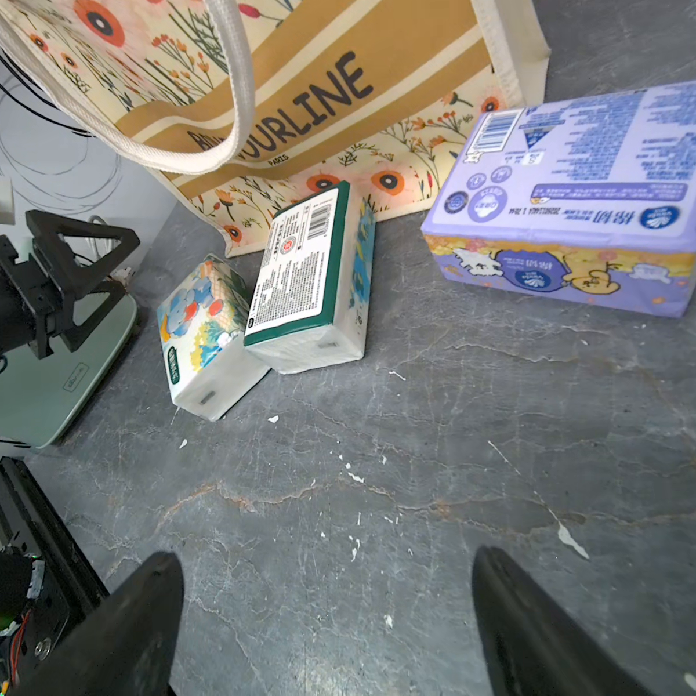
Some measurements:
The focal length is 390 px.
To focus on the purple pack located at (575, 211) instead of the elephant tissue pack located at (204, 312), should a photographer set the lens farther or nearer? Nearer.
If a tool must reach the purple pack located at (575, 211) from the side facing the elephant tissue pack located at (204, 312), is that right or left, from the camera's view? Left.
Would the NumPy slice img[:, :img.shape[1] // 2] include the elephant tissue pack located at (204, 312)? Yes.
